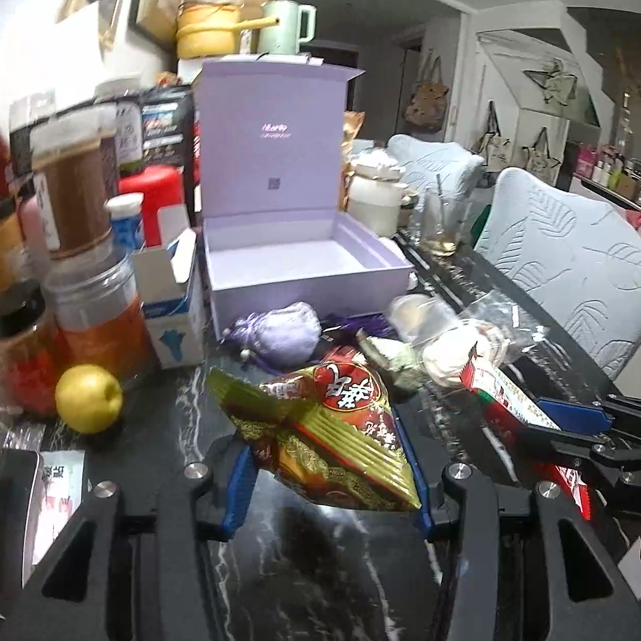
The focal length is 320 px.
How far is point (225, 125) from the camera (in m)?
0.362
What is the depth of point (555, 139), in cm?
173.6
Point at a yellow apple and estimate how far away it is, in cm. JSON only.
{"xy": [88, 397], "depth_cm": 17.7}
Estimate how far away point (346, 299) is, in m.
0.337
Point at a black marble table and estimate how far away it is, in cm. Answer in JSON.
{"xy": [325, 571], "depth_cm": 14.8}
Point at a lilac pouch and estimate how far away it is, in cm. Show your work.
Position in the image: (285, 331)
Edges: (240, 348), (321, 328)
Size in the image = √((321 - 240)² + (348 - 328)²) = 83 px
Physical size ≈ 7.7 cm
Distance from the camera = focal length × physical size / size in the image = 320 × 7.7 / 83 = 29.7 cm
